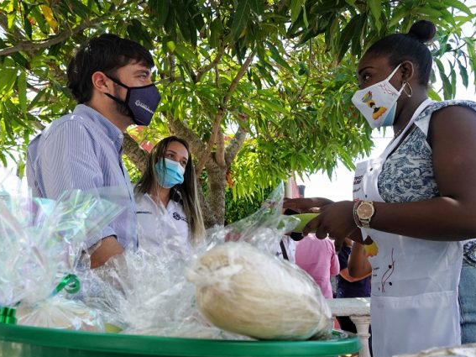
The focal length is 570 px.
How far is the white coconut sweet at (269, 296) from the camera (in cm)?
68.9
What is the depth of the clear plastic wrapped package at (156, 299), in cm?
91.6
